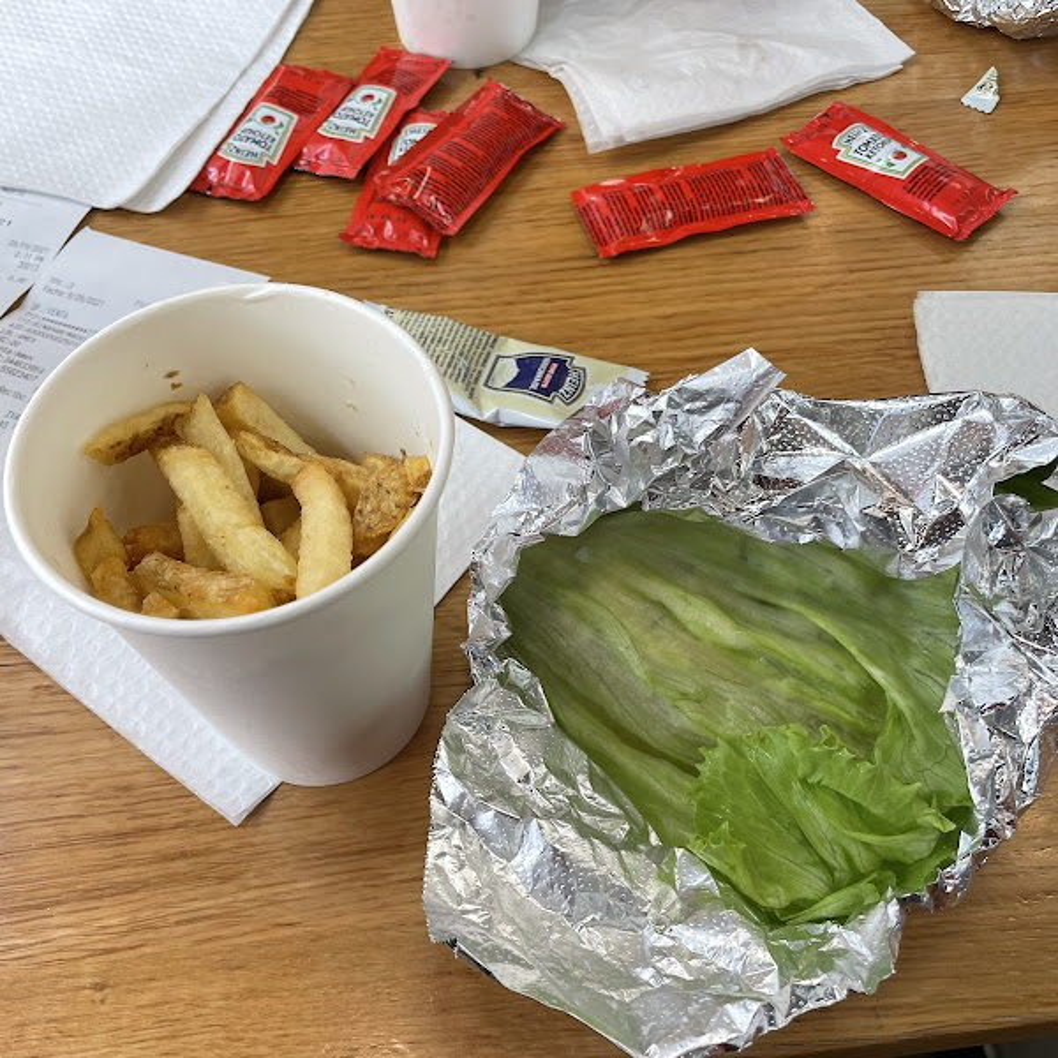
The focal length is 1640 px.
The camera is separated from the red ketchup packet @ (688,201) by 50cm.
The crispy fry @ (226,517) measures 1cm across.
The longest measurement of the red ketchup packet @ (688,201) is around 7cm.
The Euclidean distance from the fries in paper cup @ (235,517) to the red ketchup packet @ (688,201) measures 22cm.
